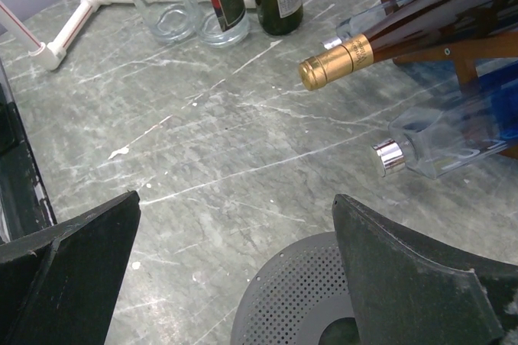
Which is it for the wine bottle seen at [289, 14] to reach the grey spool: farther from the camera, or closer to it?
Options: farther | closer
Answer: closer
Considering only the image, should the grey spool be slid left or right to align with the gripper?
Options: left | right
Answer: left
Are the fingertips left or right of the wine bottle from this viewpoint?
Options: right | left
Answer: left
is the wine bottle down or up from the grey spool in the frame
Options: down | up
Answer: up
